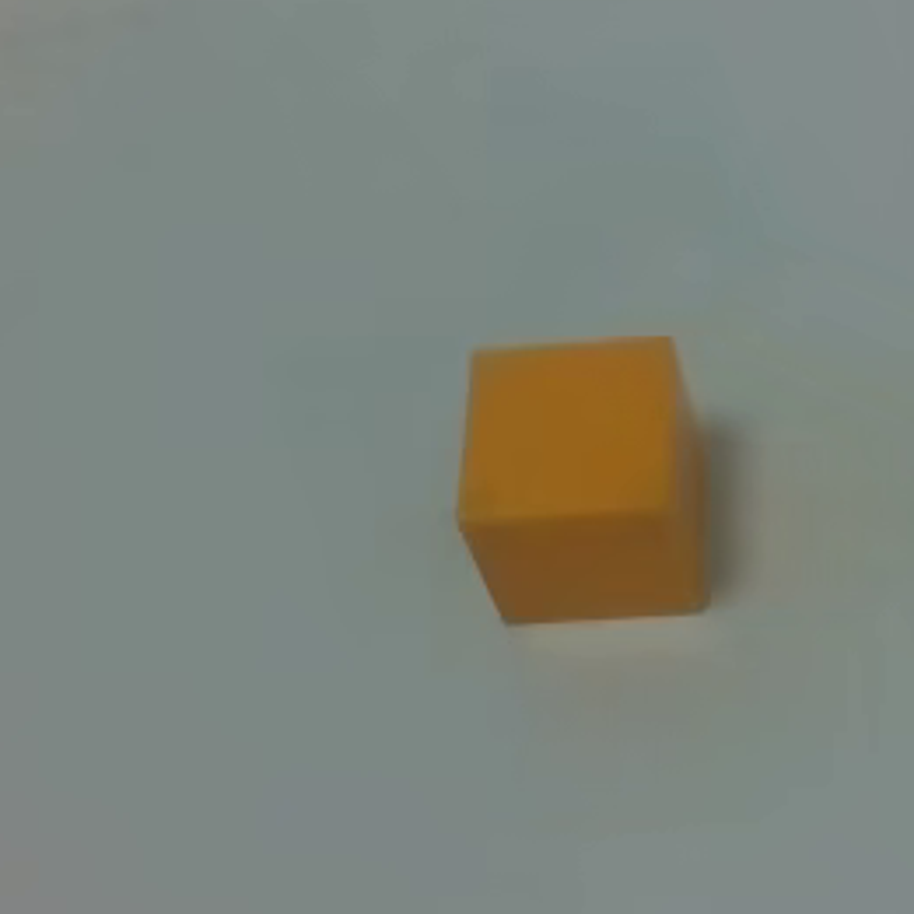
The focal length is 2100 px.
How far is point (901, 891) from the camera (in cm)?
36.4
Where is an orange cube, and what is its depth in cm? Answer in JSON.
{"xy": [579, 478], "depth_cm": 37.6}
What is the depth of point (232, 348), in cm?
48.1
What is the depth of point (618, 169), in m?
0.484
